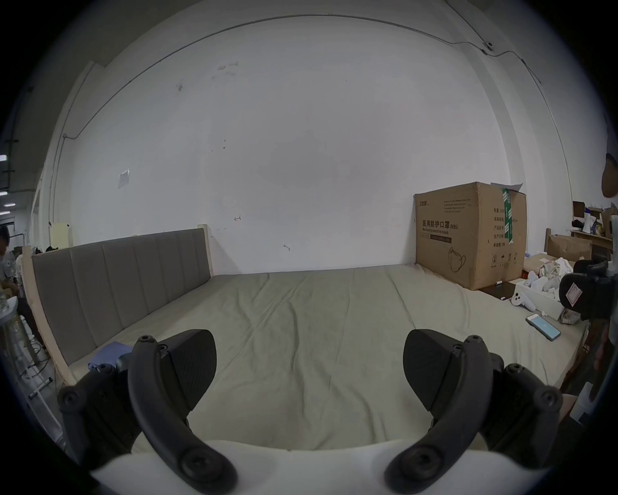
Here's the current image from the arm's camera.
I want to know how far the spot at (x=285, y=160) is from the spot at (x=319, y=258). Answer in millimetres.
712 mm
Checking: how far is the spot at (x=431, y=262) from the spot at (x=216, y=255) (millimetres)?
1504 mm
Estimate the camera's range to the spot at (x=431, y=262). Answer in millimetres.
1002 mm
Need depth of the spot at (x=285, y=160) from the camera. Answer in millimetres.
1154 mm
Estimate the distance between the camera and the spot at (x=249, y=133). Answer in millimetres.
1123 mm
